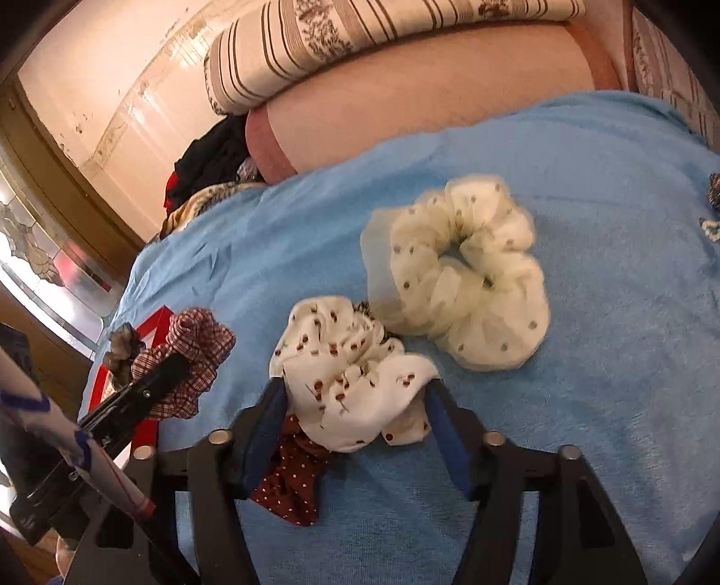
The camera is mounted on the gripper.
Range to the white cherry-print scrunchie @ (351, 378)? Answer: about 11.2 cm
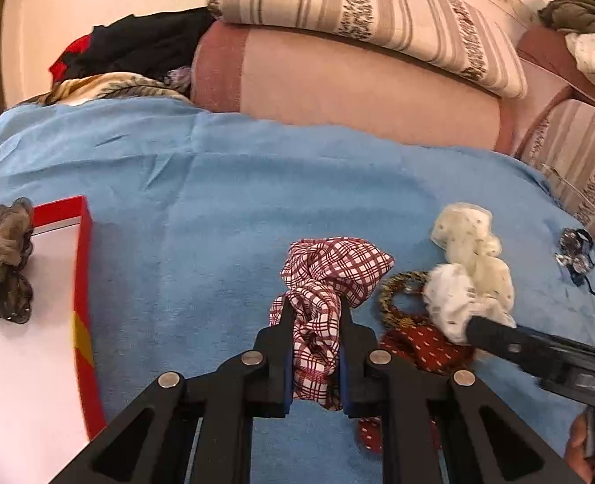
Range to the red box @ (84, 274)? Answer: about 15.8 cm
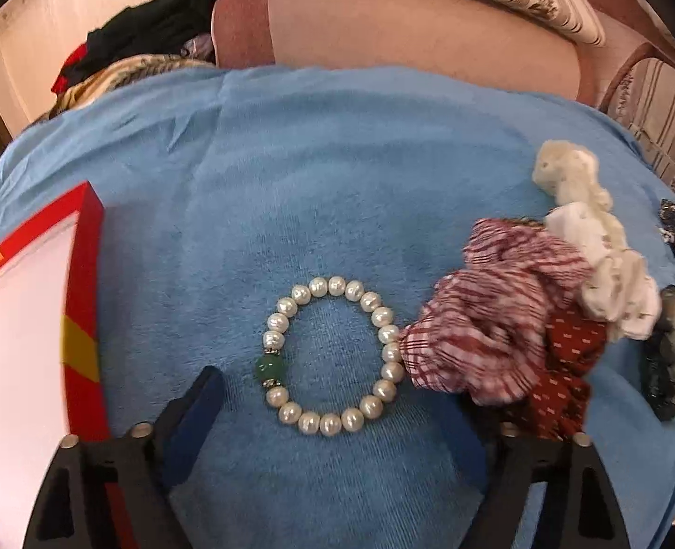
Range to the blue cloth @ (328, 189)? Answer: about 17.0 cm
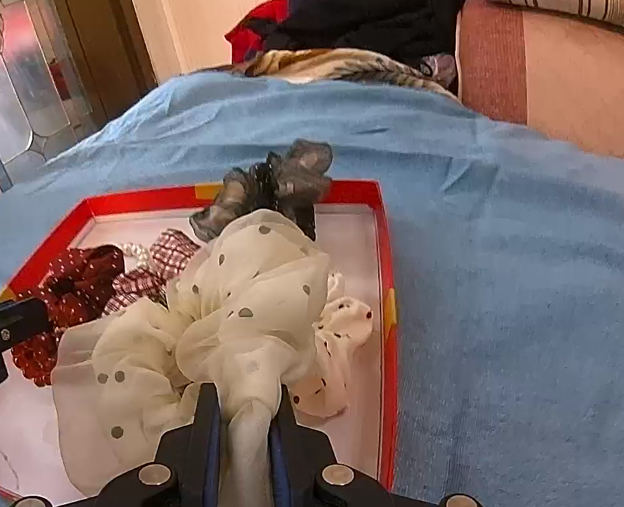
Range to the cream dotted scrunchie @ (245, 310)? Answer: about 11.8 cm
